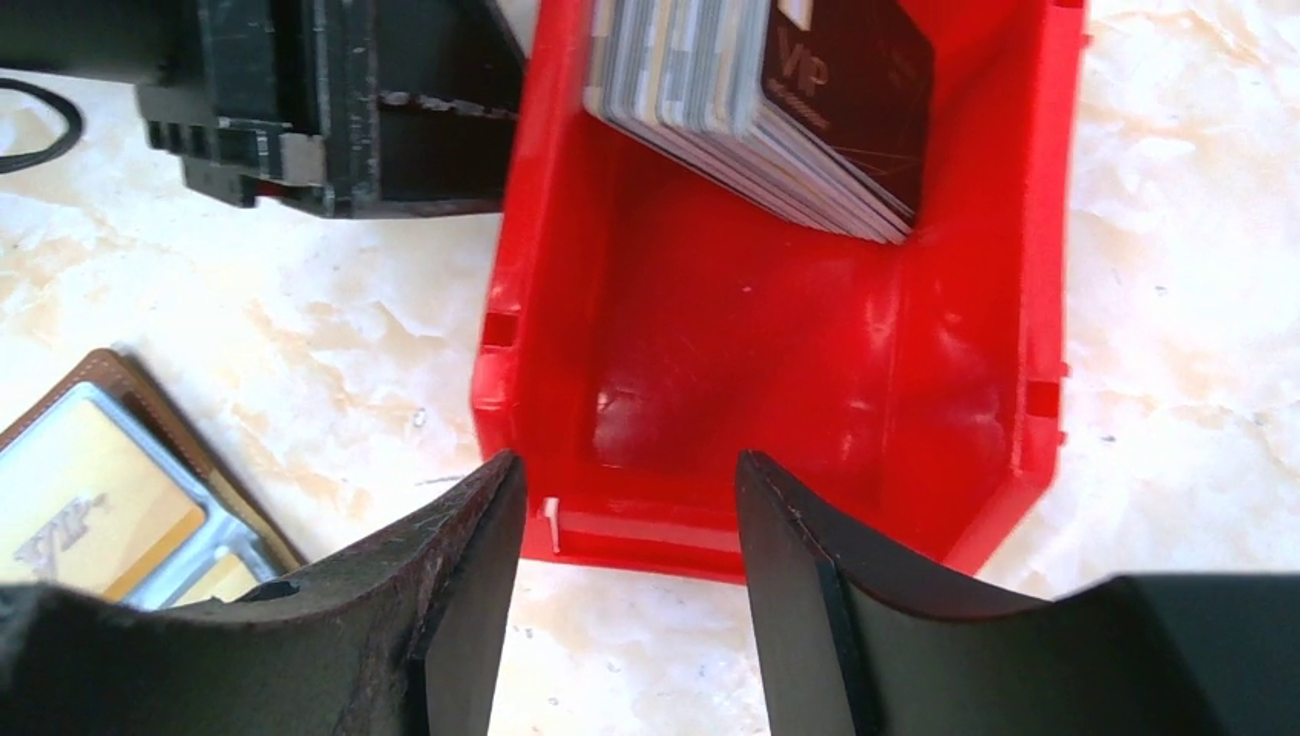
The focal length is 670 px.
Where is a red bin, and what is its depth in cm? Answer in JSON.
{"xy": [705, 330], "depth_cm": 21.4}
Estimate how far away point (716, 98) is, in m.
0.15
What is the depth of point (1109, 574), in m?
0.20
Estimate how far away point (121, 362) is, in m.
0.22
